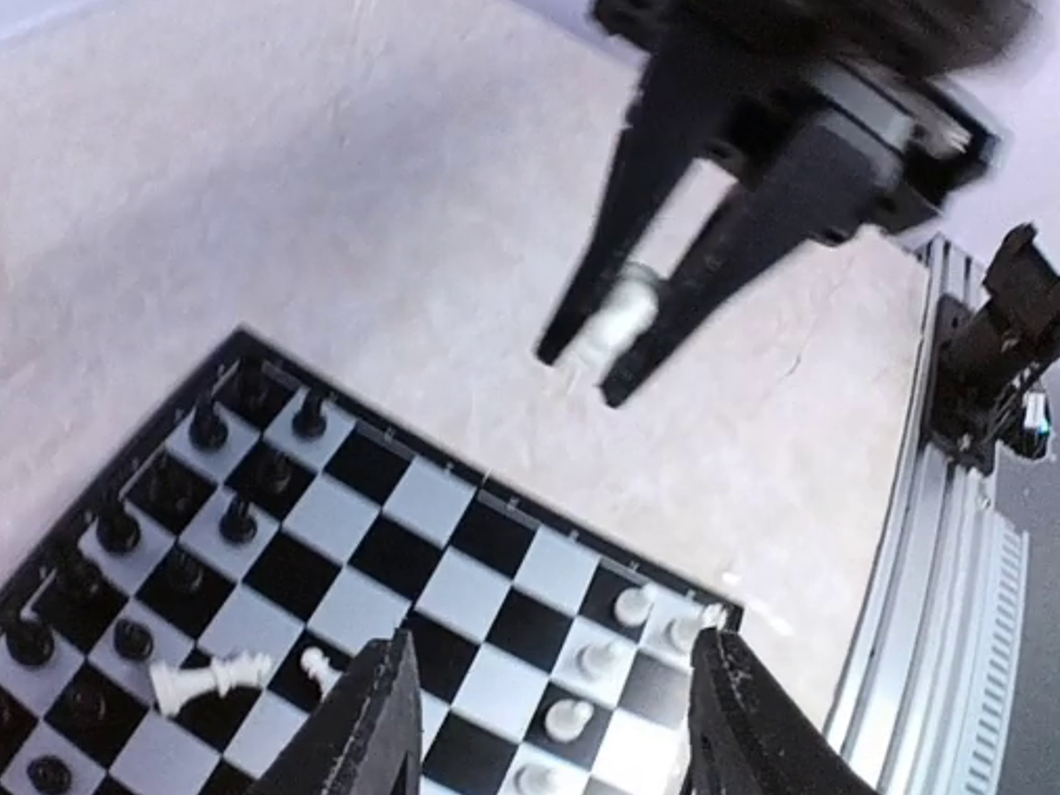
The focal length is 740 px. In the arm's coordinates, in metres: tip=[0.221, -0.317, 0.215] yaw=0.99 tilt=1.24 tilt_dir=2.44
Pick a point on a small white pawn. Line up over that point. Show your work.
Small white pawn: pixel (567, 718)
Going straight down, the gripper lands at: (378, 793)
Gap right in the image ≈ 0.072 m
Gap up in the image ≈ 0.034 m
Image right, in the arm's axes = (cos(yaw), sin(yaw)) = (cos(0.99), sin(0.99)) = (0.549, 0.836)
Image up, in the arm's axes = (-sin(yaw), cos(yaw)) = (-0.836, 0.549)
Move = gap right · image right + gap up · image up = 0.072 · (0.549, 0.836) + 0.034 · (-0.836, 0.549) = (0.011, 0.079) m
Target = tip + move = (0.221, -0.317) + (0.011, 0.079) = (0.232, -0.238) m
Length of the move = √(0.011² + 0.079²) = 0.080 m
Lined up to begin with (within 0.02 m)? 0.080 ≥ 0.02, so no
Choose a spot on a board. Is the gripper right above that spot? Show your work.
Board: pixel (381, 532)
Going straight down, the gripper lands at: (378, 793)
Gap right in the image ≈ -0.008 m
Gap up in the image ≈ 0.109 m
Image right, in the arm's axes = (cos(yaw), sin(yaw)) = (cos(0.99), sin(0.99)) = (0.549, 0.836)
Image up, in the arm's axes = (-sin(yaw), cos(yaw)) = (-0.836, 0.549)
Move = gap right · image right + gap up · image up = -0.008 · (0.549, 0.836) + 0.109 · (-0.836, 0.549) = (-0.096, 0.053) m
Target = tip + move = (0.221, -0.317) + (-0.096, 0.053) = (0.125, -0.264) m
Length of the move = √((-0.096)² + 0.053²) = 0.110 m
Lined up (within 0.02 m)? 0.110 ≥ 0.02, so no
